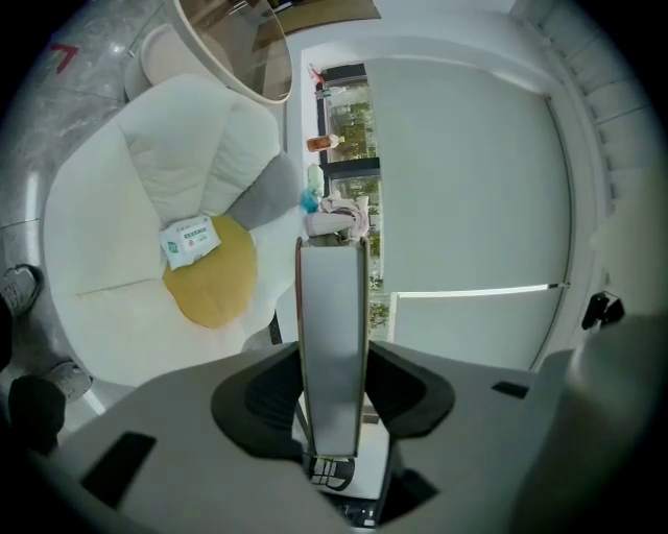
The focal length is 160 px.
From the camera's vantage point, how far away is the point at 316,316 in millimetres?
81

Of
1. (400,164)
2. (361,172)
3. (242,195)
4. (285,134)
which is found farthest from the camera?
(361,172)

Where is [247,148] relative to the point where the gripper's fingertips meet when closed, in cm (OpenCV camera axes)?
(-25.1, -38.9, 24.5)

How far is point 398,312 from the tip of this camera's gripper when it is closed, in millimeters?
1007

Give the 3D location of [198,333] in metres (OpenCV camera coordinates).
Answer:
(-0.405, 0.203, 0.369)

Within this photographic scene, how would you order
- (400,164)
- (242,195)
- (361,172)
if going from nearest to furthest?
(242,195), (400,164), (361,172)

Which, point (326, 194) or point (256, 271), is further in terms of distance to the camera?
point (326, 194)

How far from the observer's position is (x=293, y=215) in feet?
2.36

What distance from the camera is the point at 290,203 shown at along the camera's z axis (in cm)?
66.4

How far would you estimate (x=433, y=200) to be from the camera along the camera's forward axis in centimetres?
80.6

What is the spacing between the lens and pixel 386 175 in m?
0.84

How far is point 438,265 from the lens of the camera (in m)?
0.87

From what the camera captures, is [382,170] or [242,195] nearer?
[242,195]

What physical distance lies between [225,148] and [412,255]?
3.259 ft

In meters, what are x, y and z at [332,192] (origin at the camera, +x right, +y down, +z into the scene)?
(-0.006, -0.518, 1.047)

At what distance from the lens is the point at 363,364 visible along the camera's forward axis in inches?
3.17

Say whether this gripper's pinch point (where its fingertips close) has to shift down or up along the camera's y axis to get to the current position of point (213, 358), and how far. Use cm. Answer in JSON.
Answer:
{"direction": "down", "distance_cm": 25.7}

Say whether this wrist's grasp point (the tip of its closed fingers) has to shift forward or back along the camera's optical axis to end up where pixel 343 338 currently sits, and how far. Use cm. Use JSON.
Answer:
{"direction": "back", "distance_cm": 3.0}

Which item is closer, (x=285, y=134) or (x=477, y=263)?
(x=285, y=134)

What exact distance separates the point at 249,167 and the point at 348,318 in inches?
21.47

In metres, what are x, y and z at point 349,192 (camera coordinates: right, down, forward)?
(0.116, -0.538, 1.085)

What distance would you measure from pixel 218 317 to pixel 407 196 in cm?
108.5

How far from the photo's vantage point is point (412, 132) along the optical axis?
0.74 m

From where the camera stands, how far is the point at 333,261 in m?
0.08

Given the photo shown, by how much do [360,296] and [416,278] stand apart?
983mm

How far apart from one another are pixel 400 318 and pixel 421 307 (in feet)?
0.52

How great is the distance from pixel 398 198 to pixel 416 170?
0.706ft
